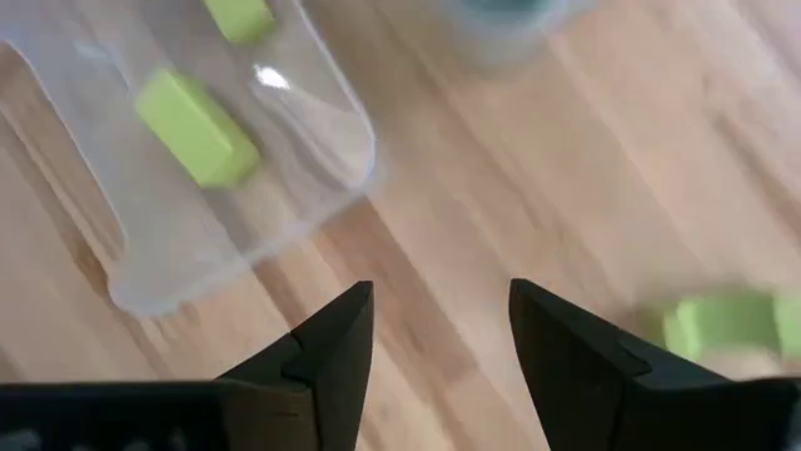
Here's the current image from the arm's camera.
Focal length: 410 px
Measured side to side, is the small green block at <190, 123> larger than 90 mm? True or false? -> False
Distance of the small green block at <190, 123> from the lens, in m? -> 0.219 m
